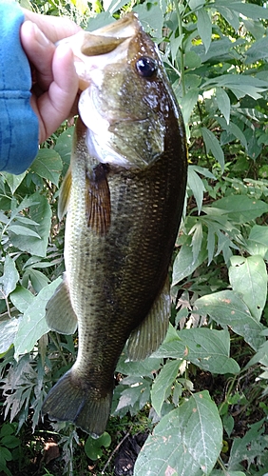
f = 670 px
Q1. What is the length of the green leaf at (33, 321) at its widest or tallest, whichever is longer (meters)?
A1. 0.090 meters.

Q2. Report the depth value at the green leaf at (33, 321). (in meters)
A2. 0.661 meters.

